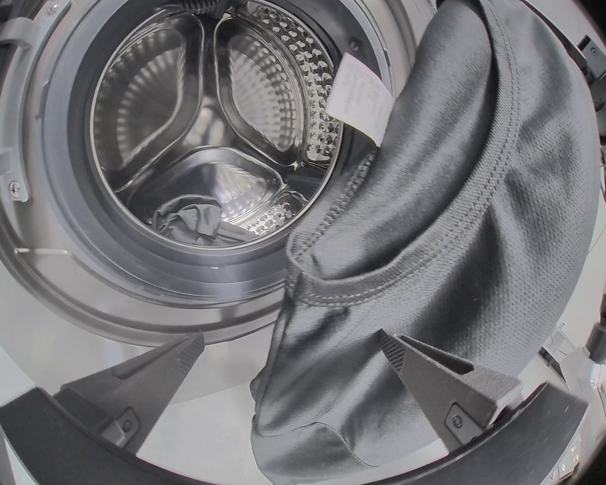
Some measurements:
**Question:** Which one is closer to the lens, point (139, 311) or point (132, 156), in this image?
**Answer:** point (139, 311)

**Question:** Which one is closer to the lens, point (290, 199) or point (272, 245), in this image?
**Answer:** point (272, 245)

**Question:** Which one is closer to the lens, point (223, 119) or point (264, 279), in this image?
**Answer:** point (264, 279)

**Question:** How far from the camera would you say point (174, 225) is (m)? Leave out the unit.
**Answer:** 0.250

